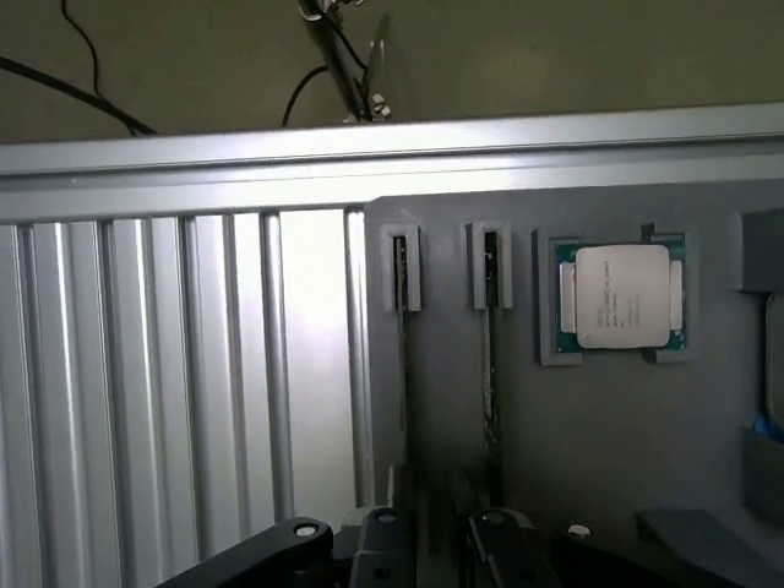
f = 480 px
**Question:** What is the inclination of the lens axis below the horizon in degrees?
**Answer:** 86

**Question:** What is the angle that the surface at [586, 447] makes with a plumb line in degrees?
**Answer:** 90

